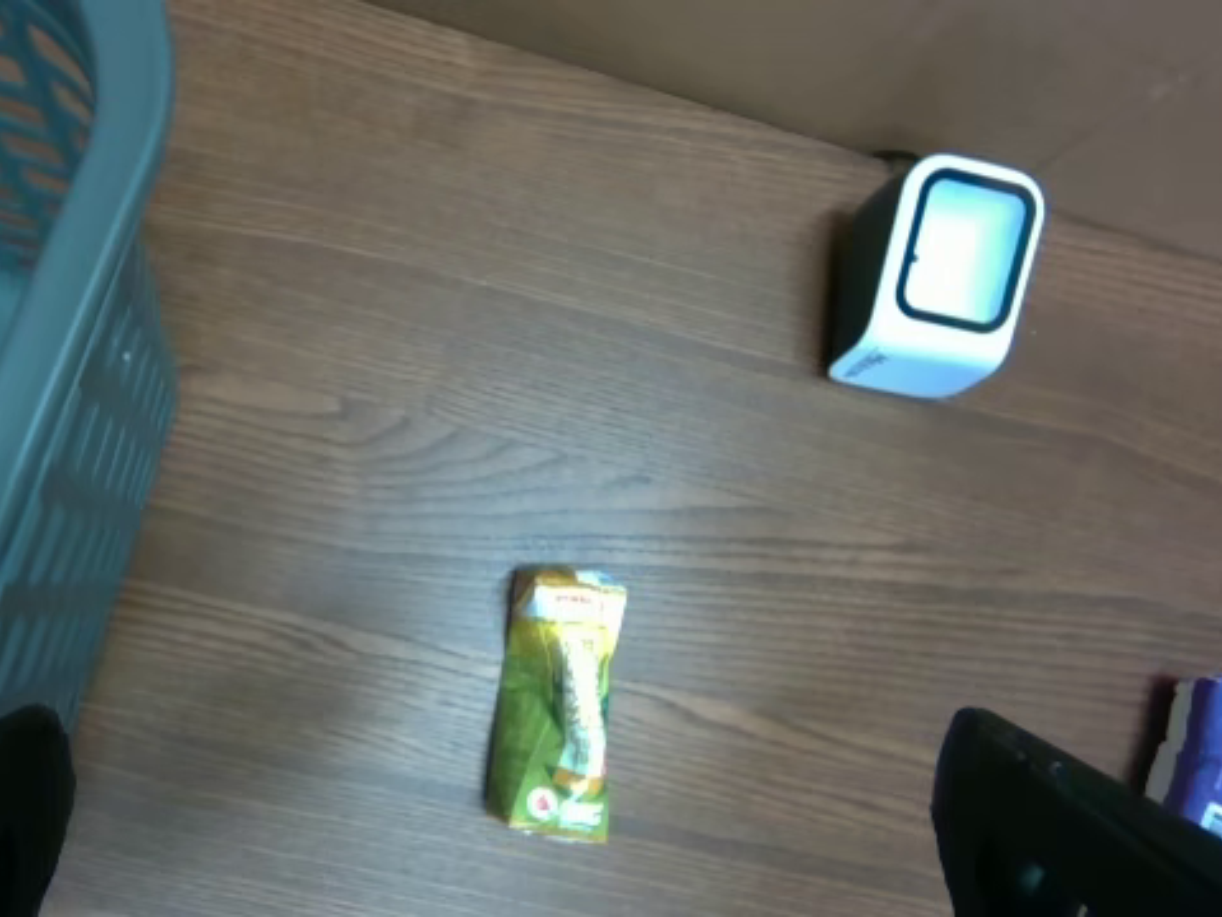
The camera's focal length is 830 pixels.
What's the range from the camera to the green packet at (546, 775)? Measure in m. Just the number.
0.415
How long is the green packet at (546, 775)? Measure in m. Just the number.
0.132
